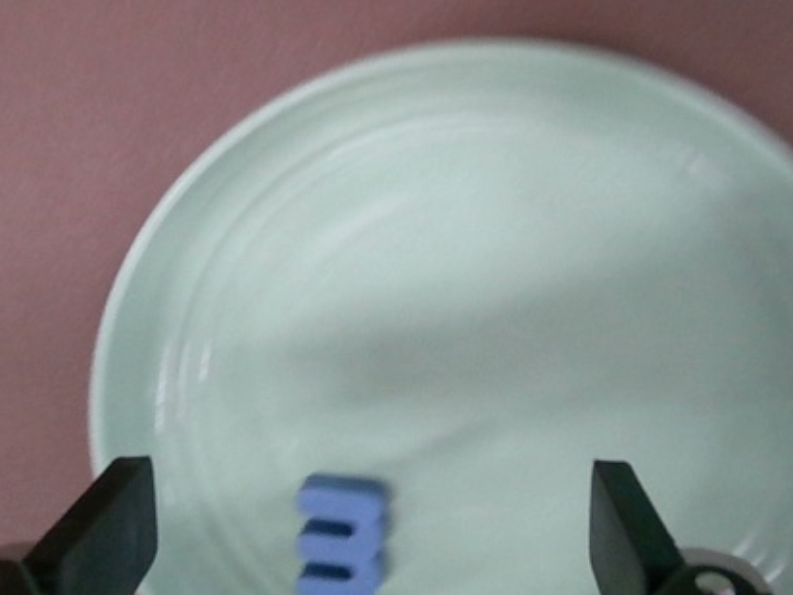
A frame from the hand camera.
Question: How far ahead along the tool axis is the pale mint green plate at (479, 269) from the TCP, in inches?
Answer: The axial distance from the jaws to the pale mint green plate is 1.4 inches.

Question: Homework: given the wrist camera view, must the robot's hand move up or down to point directly at the pale mint green plate?
Answer: Judging by the wrist camera, the tool tip reaches alignment with the pale mint green plate by moving up.

Question: From the wrist camera, does the pale mint green plate show up left or right of the gripper?
Answer: The side of the gripper that the pale mint green plate is on is the right.

